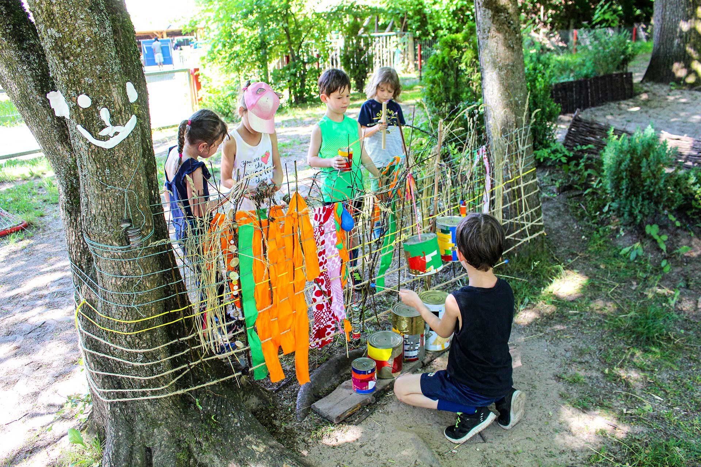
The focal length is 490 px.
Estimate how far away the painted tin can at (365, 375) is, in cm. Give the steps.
Endpoints: (363, 357), (364, 394)
Physical size ≈ 21.5 cm
Size in the image = √((364 − 363)² + (394 − 357)²) = 37 px
Depth = focal length × physical size / size in the image = 490 × 21.5 / 37 = 284.7 cm
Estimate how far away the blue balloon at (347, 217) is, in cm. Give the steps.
Endpoints: (343, 204), (343, 229)
Physical size ≈ 14.4 cm
Size in the image = 229 − 204 = 25 px
Depth = focal length × physical size / size in the image = 490 × 14.4 / 25 = 282.2 cm
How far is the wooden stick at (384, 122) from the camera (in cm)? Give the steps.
Endpoints: (384, 101), (383, 149)
Physical size ≈ 36.7 cm
Size in the image = √((384 − 383)² + (149 − 101)²) = 48 px
Depth = focal length × physical size / size in the image = 490 × 36.7 / 48 = 374.6 cm
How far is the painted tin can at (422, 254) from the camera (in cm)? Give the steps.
Endpoints: (418, 234), (427, 274)
Physical size ≈ 26.9 cm
Size in the image = √((427 − 418)² + (274 − 234)²) = 41 px
Depth = focal length × physical size / size in the image = 490 × 26.9 / 41 = 321.5 cm
